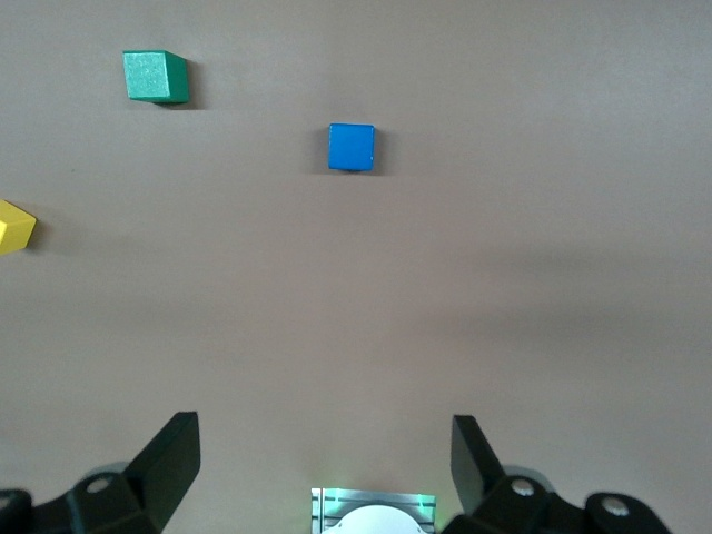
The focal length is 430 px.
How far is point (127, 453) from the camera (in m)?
0.666
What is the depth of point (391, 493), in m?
0.667
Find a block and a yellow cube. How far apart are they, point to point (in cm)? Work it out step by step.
Block: pixel (157, 75), depth ≈ 46.9 cm
Yellow cube: pixel (16, 223), depth ≈ 53.1 cm
Difference across the image ≈ 25.8 cm
Depth difference = 53.1 − 46.9 = 6.2 cm
Total distance = √(difference across the image² + depth difference²) = √(25.8² + 6.2²) = 26.5 cm
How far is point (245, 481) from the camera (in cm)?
67.1
